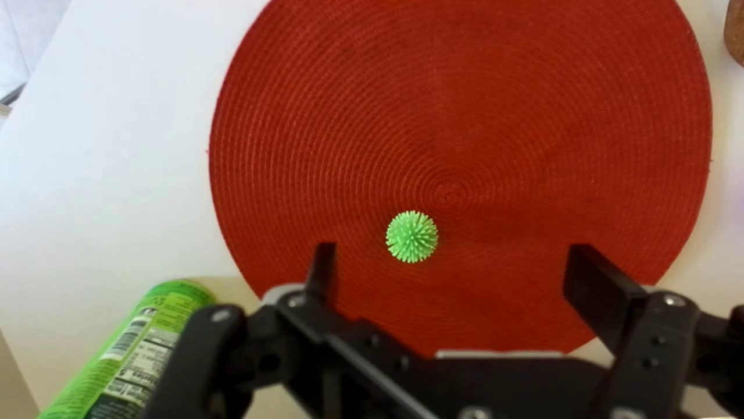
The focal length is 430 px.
[request] Does the green ball at (411, 228) surpass 52 mm in width? Return a boolean.
[reply] False
